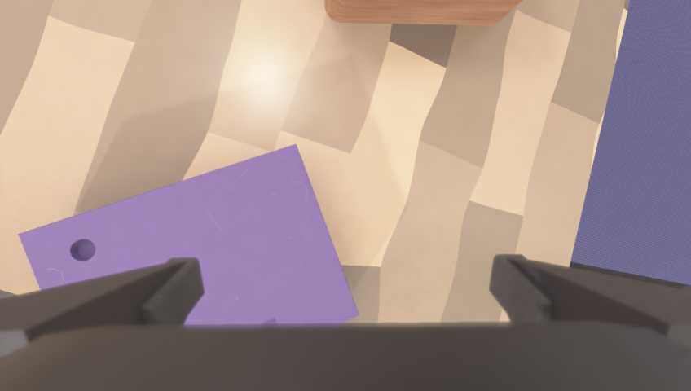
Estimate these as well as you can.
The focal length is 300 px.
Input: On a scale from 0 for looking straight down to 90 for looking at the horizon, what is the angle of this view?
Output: 11 deg.
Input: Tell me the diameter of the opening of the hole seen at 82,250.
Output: 1.2 cm.
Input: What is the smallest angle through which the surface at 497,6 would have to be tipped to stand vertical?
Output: 0 deg.
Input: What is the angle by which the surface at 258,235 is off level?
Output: 0 deg.
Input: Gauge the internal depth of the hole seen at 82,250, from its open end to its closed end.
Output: 0.6 cm.
